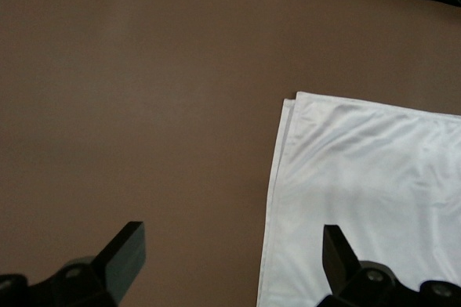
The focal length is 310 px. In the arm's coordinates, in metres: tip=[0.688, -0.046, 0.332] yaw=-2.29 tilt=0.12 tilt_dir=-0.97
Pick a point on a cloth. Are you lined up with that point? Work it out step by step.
Cloth: pixel (406, 178)
Spot straight below the gripper: (241, 168)
Offset right in the image ~ 0.276 m
Offset up in the image ~ -0.025 m
Image right, in the arm's axes = (cos(yaw), sin(yaw)) = (cos(-2.29), sin(-2.29)) = (-0.659, -0.752)
Image up, in the arm's axes = (-sin(yaw), cos(yaw)) = (0.752, -0.659)
Move = offset right * image right + offset up * image up = 0.276 * (-0.659, -0.752) + (-0.025) * (0.752, -0.659) = (-0.201, -0.191) m
Goal = tip + move = (0.688, -0.046) + (-0.201, -0.191) = (0.487, -0.237) m
Distance to move = sqrt((-0.201)**2 + (-0.191)**2) = 0.277 m
Lined up (within 0.02 m)? 0.277 >= 0.02, so no
